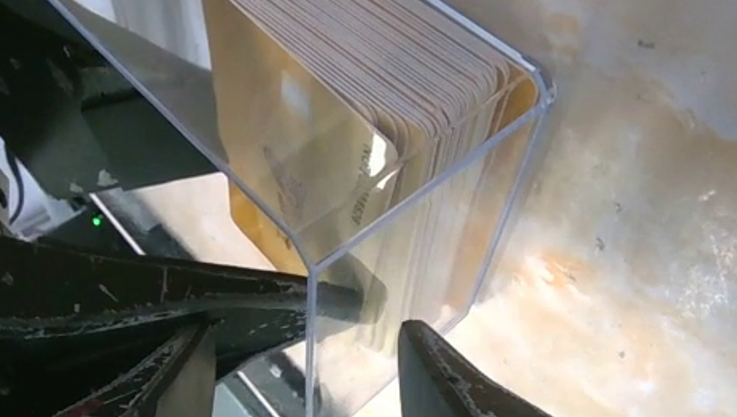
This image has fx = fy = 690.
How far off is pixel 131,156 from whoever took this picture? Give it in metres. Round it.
The camera is 0.19 metres from pixel 131,156.
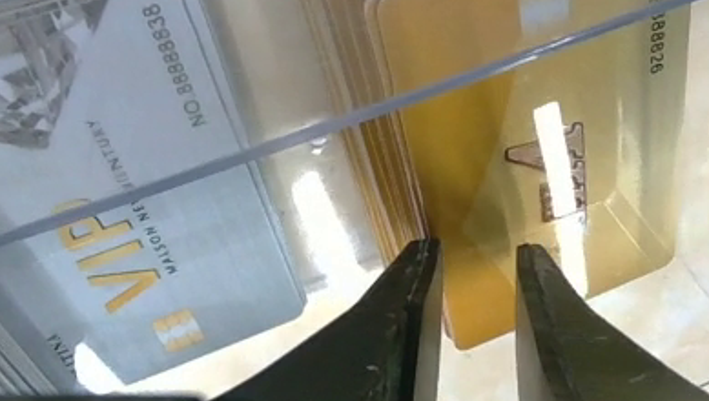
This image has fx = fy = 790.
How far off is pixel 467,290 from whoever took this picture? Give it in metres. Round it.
The camera is 0.15 metres from pixel 467,290.
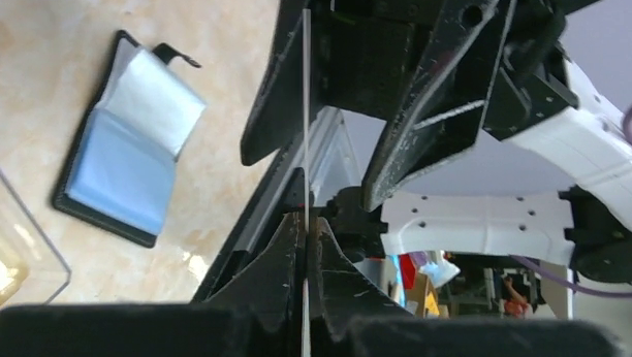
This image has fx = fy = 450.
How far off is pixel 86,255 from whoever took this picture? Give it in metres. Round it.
The camera is 0.33 metres from pixel 86,255.
